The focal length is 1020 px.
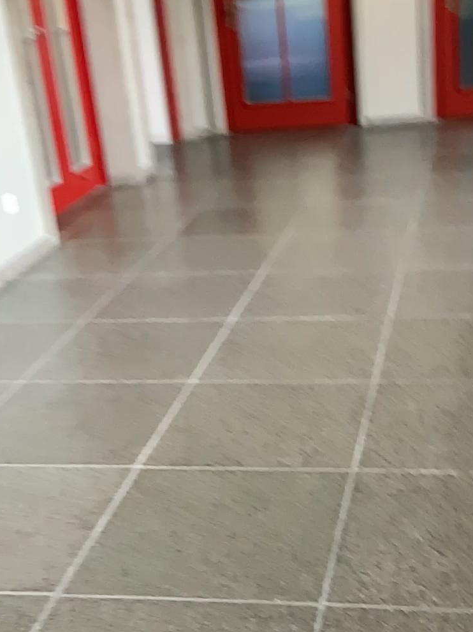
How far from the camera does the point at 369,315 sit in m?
4.30

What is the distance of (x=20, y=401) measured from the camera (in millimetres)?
3795

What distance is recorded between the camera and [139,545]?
2776 mm

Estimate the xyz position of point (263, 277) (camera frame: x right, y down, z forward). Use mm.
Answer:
(133, -184, 4914)

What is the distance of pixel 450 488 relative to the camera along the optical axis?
288 cm

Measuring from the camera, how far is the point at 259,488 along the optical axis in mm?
3005

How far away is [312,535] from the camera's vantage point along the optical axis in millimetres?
2732

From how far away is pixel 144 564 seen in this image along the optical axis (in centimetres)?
268

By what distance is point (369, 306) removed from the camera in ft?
14.5

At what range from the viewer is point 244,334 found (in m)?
4.22
